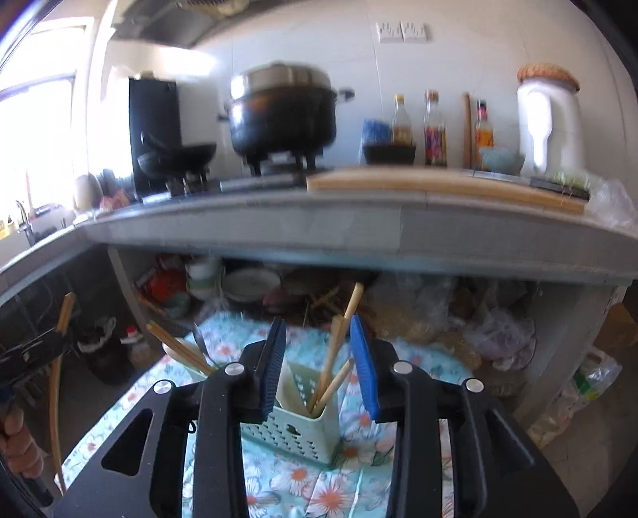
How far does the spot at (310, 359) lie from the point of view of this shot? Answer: Roughly 0.415 meters.
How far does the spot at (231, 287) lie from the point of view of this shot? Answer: Roughly 0.775 meters.
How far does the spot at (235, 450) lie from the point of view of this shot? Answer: Roughly 0.047 meters.
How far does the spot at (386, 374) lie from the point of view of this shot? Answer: Roughly 0.078 meters.
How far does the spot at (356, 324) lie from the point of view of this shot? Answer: Roughly 0.115 meters.
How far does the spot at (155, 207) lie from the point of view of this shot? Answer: Roughly 0.457 meters.
